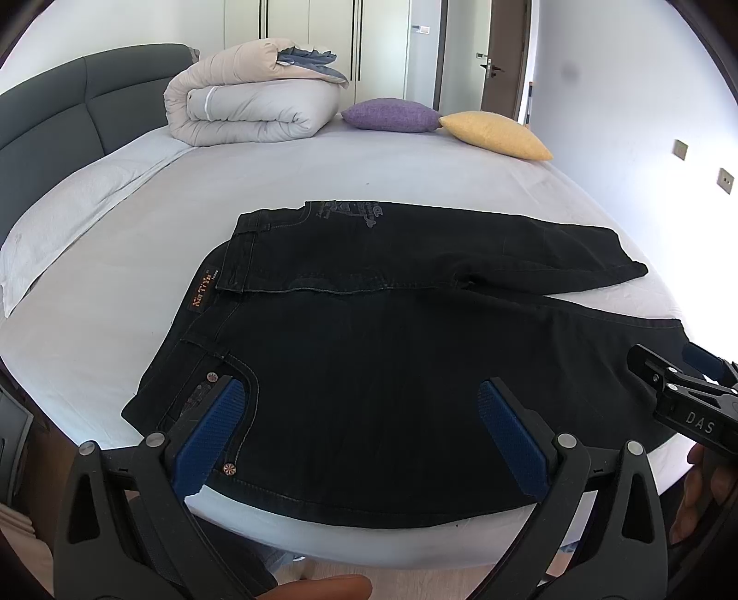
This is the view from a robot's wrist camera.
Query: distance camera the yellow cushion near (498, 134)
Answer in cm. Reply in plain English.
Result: The depth at the yellow cushion near (498, 134) is 79.7 centimeters.
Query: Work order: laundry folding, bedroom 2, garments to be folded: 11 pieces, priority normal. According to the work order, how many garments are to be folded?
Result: 11 pieces
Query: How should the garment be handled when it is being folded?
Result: Grasp the fabric by its edges and smooth out any creases before folding it over.
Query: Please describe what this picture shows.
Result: A pair of black trousers lies spread out on a bed with a white sheet, with cushions and folded bedding behind it and grippers in the foreground.
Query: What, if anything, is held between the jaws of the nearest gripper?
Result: Nothing; the jaws are open.
